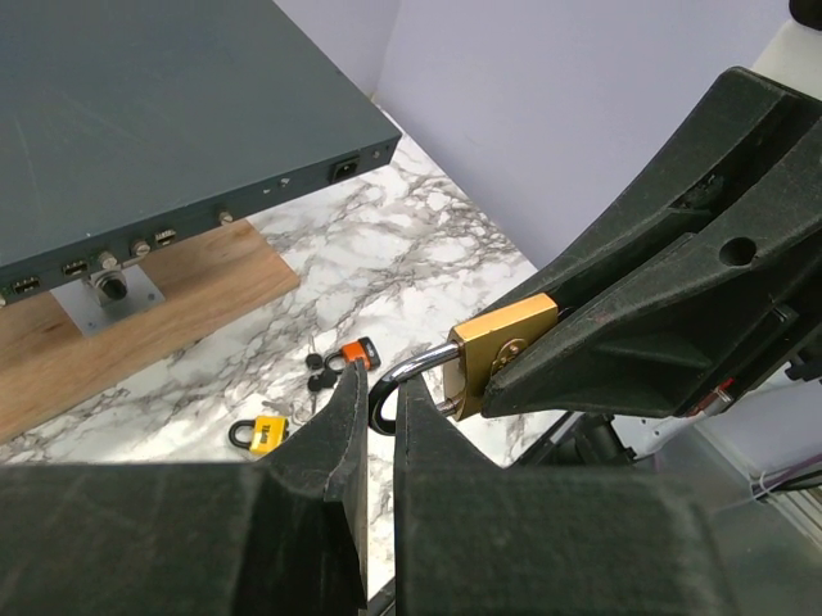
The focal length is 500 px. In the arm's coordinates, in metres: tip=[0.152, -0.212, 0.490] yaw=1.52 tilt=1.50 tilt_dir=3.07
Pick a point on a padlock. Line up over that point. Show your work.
Padlock: at (489, 340)
Where the gripper would land: (252, 588)
Gap right in the picture ≈ 0.020 m
Gap up in the picture ≈ 0.003 m
Picture right, in the arm's axes = (cos(yaw), sin(yaw)) = (cos(1.52), sin(1.52)) = (0.051, 0.999)
Picture up, in the arm's axes = (-sin(yaw), cos(yaw)) = (-0.999, 0.051)
Move = gap right * picture right + gap up * picture up = 0.020 * (0.051, 0.999) + 0.003 * (-0.999, 0.051) = (-0.002, 0.020) m
Goal = tip + move = (0.152, -0.212) + (-0.002, 0.020) = (0.150, -0.192) m
Length of the move = sqrt((-0.002)^2 + 0.020^2) = 0.02010 m
Already lined up (within 0.02 m)? 0.02010 >= 0.02, so no
